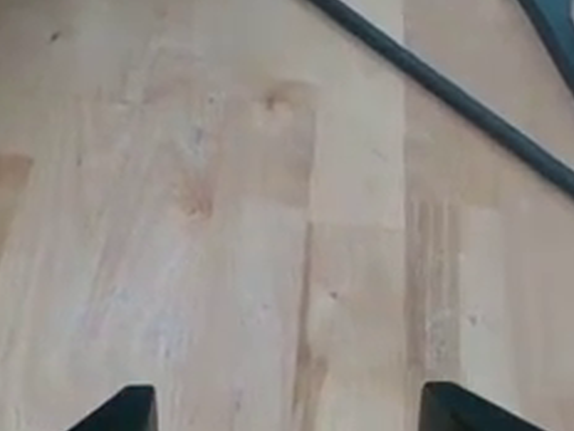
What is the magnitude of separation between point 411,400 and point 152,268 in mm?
130

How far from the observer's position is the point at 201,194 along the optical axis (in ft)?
1.31

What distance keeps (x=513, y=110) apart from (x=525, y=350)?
15.2 centimetres

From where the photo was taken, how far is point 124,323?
13.66 inches

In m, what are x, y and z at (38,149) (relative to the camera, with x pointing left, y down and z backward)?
(0.128, -0.033, -0.404)

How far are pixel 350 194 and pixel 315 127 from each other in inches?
1.89

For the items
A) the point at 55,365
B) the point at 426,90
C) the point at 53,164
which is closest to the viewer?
the point at 55,365

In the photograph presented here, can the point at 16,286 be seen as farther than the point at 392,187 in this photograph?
No

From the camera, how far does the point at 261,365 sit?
0.34 metres

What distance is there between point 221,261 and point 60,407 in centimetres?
10.1

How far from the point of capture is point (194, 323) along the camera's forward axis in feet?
1.15

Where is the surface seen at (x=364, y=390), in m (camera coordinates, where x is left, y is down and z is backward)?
(-0.032, 0.074, -0.341)

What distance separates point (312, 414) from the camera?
1.083 ft

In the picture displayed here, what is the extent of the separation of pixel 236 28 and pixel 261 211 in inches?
5.46

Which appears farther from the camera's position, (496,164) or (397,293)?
(496,164)

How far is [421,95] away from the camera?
459mm

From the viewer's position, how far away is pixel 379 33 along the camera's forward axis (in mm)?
477

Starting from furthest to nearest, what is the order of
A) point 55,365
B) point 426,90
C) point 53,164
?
point 426,90, point 53,164, point 55,365

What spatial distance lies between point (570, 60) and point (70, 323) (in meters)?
0.32

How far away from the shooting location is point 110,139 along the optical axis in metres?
0.41

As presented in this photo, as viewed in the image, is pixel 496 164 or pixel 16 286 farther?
pixel 496 164

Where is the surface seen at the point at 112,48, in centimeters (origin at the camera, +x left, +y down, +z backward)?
(10.1, -9.5, -45.9)

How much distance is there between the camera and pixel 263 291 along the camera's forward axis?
1.200ft
